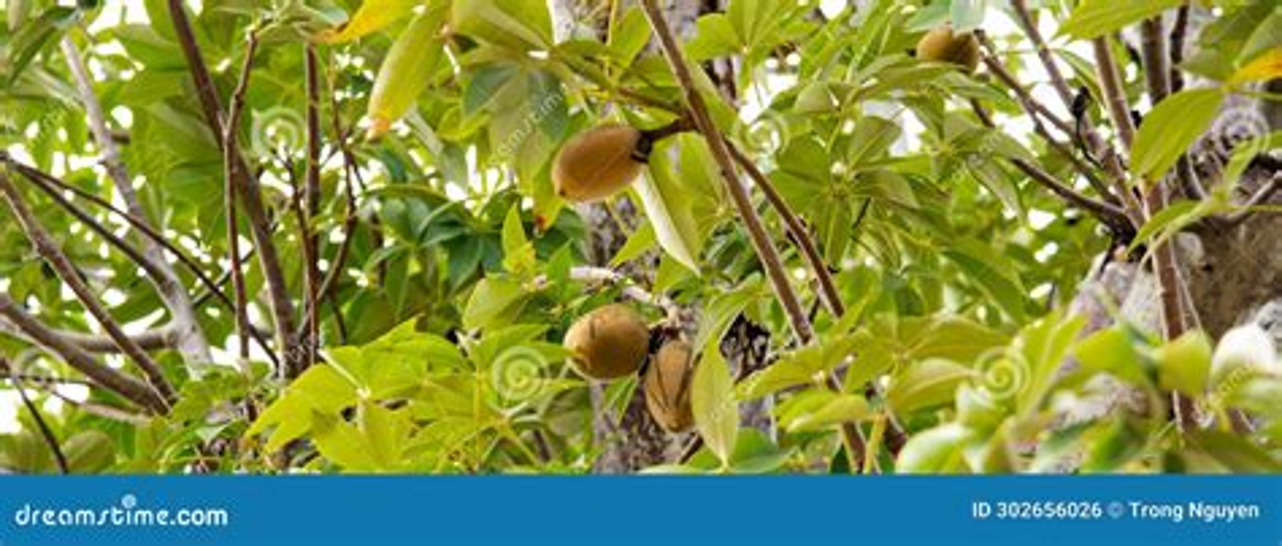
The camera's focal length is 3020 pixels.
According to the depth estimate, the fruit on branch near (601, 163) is 3.14 meters from the camera.
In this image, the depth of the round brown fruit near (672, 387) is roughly 3.64 meters.
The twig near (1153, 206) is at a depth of 3.28 meters.
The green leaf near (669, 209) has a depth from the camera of 3.27 meters.
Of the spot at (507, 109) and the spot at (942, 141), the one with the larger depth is the spot at (942, 141).
